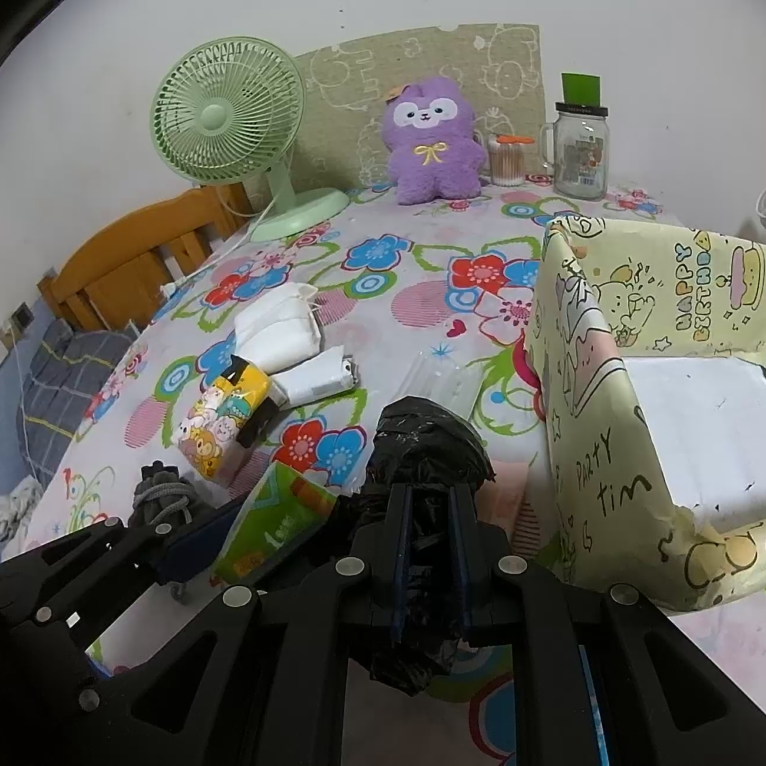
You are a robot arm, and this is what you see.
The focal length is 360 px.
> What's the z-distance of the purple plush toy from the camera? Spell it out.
fifteen inches
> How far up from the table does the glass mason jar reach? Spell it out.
five inches
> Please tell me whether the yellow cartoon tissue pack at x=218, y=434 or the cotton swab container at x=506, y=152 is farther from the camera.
the cotton swab container
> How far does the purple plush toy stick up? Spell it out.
six inches
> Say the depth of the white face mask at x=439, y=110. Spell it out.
fifteen inches
